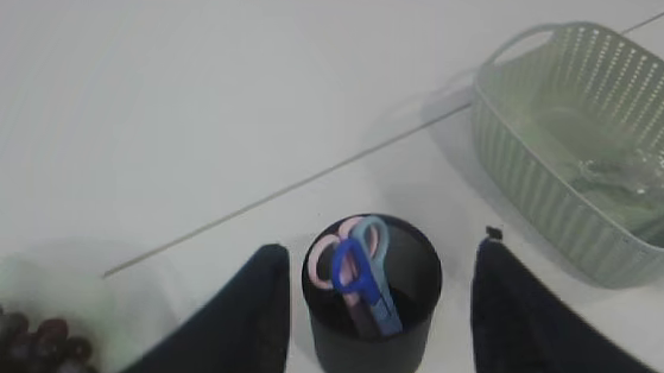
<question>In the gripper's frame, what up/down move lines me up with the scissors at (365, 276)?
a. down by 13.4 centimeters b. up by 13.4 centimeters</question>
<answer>a.</answer>
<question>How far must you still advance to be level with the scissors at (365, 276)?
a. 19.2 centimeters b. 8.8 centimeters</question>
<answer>a.</answer>
